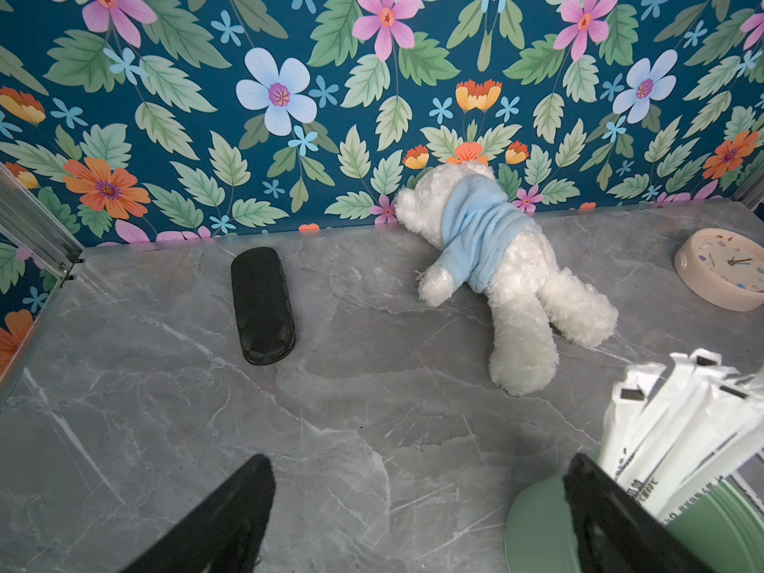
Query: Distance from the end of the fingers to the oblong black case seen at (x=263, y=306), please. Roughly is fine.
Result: The distance from the fingertips to the oblong black case is 34 cm.
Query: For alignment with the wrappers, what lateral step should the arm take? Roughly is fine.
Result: The lateral shift required before the jaws line up with the wrappers is 13 cm to the right.
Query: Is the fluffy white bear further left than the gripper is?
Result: no
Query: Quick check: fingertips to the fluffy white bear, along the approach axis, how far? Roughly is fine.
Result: Only counting the approach direction, the fluffy white bear is forward of the fingertip plane by 28 cm.
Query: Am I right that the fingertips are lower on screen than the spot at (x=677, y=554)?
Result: No.
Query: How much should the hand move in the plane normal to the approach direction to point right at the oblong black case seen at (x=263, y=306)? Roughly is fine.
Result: To center the oblong black case seen at (x=263, y=306) on the tool axis, the gripper moves 19 cm to the left and 10 cm down.
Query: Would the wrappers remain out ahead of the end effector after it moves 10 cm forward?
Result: no
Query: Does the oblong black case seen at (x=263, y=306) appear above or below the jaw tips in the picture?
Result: In the picture, the oblong black case seen at (x=263, y=306) is above the jaw tips.
